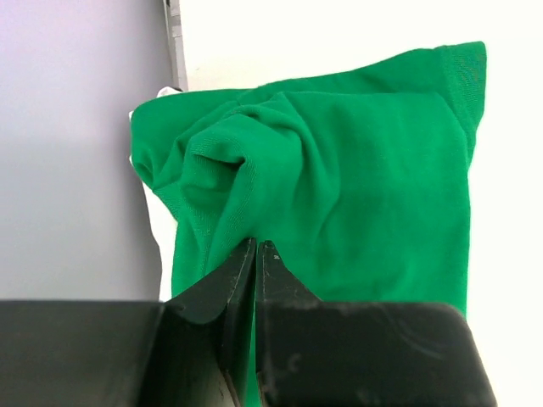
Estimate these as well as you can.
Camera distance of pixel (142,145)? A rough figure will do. 16 cm
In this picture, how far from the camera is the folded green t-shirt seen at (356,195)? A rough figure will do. 18 cm
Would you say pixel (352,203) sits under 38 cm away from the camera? Yes
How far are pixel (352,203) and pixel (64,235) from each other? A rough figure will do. 16 cm
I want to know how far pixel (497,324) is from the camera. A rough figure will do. 23 cm
